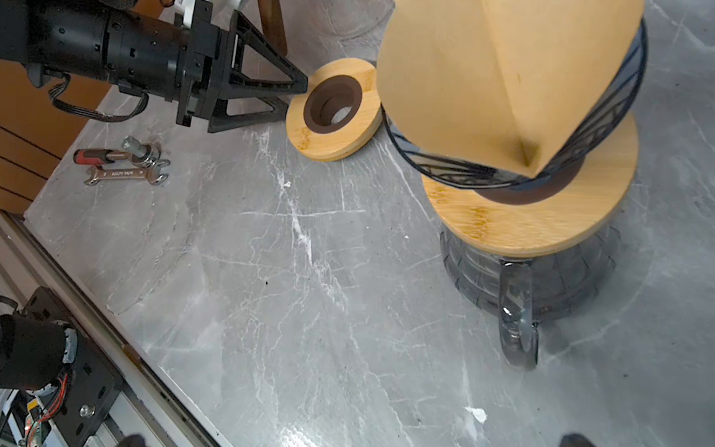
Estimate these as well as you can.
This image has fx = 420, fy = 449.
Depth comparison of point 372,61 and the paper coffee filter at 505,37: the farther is point 372,61.
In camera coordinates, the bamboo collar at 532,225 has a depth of 18.9 centimetres.
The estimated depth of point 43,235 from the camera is 55.2 centimetres.
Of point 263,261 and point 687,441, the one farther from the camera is point 263,261.
